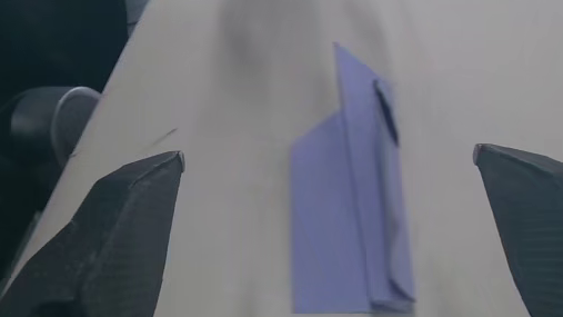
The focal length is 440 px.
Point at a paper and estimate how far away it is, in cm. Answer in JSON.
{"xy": [351, 259], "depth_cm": 17.8}
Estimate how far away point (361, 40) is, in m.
0.268
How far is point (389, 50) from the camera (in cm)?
26.4
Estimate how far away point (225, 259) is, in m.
0.176
